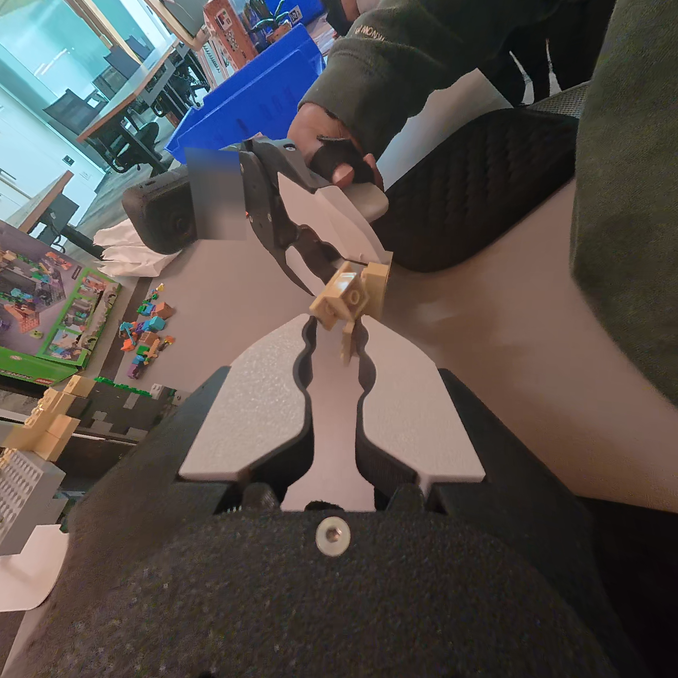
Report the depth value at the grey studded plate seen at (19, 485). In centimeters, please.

19.3 cm.

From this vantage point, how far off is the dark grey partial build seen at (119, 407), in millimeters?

282 mm.

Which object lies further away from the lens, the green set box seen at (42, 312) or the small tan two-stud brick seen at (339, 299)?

The green set box.

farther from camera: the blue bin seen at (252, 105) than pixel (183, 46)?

No.

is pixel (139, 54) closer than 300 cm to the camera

No.

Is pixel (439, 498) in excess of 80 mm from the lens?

No.

